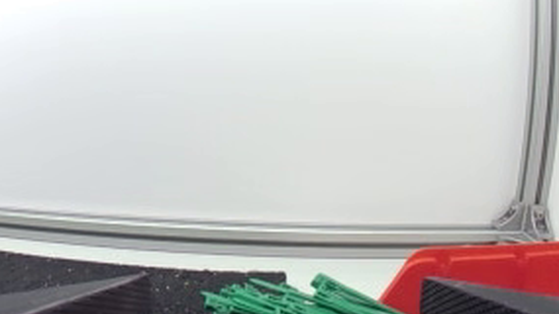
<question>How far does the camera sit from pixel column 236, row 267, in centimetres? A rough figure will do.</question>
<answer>56 centimetres</answer>
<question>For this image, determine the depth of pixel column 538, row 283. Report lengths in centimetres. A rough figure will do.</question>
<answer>31 centimetres</answer>
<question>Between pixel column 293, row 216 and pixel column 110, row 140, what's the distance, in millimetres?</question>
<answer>290 millimetres</answer>
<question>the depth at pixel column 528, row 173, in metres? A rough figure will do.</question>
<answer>0.59 metres</answer>
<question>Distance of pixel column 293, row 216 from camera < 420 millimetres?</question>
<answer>No</answer>
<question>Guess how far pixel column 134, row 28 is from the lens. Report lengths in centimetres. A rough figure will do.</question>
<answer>59 centimetres</answer>
